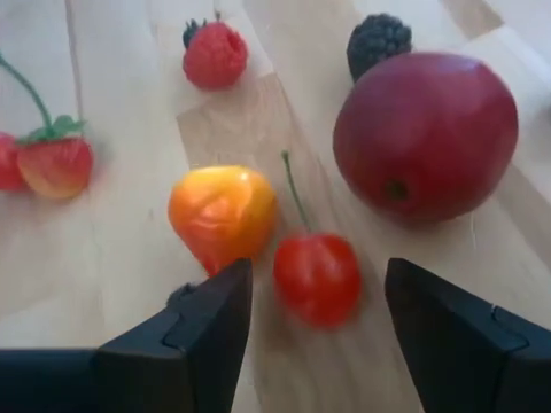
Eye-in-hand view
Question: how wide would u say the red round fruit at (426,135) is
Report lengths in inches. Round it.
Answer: 2 inches

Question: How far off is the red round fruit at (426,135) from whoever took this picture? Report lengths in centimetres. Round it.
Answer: 9 centimetres

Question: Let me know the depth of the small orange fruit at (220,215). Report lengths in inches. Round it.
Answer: 4 inches

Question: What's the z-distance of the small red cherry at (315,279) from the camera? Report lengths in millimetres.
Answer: 101 millimetres

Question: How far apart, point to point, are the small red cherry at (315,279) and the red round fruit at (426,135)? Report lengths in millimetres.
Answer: 46 millimetres

